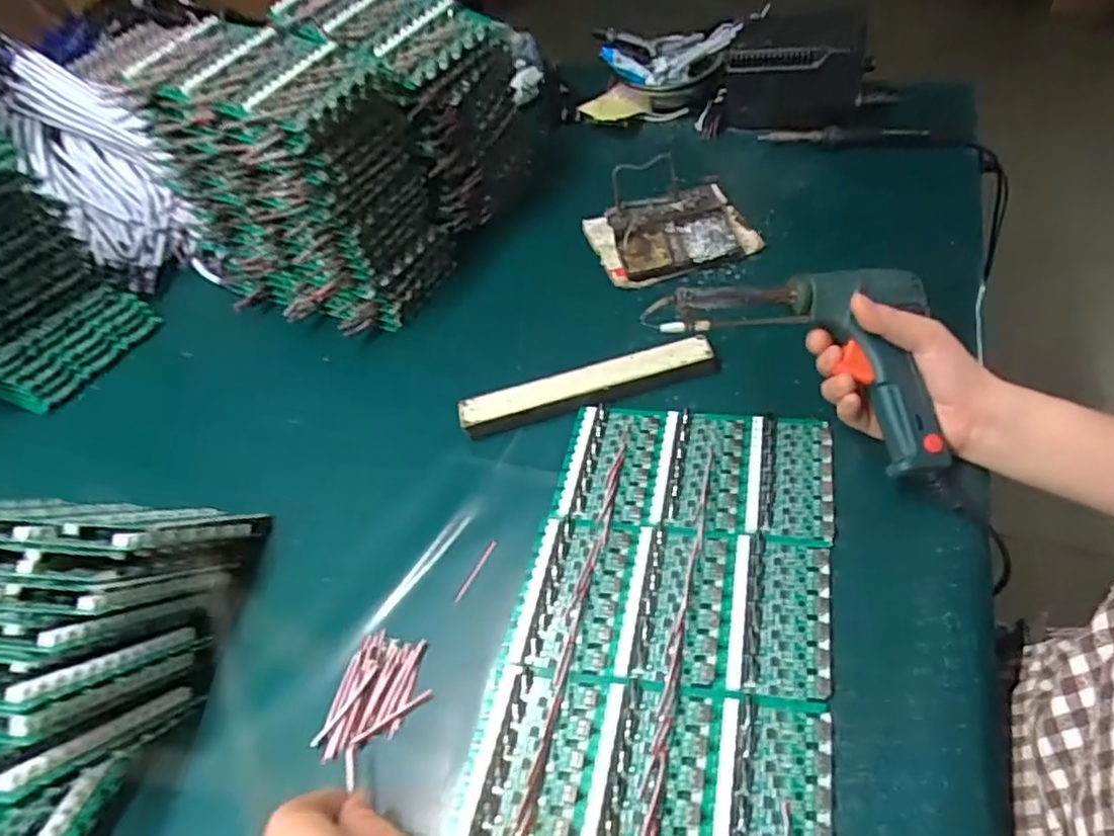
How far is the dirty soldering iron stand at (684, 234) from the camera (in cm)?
64.3
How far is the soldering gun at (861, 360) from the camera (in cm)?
43.9
